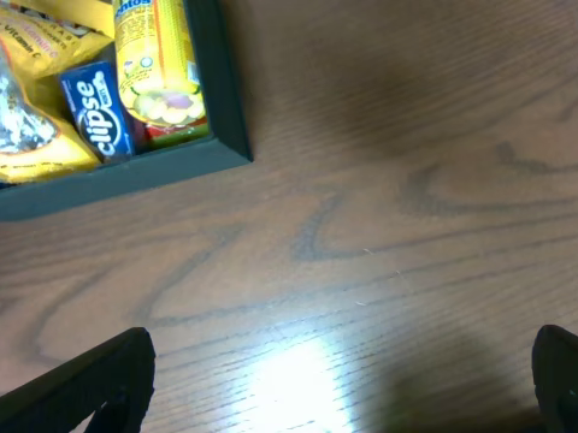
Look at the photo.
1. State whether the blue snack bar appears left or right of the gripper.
left
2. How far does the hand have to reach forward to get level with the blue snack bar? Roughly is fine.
20 cm
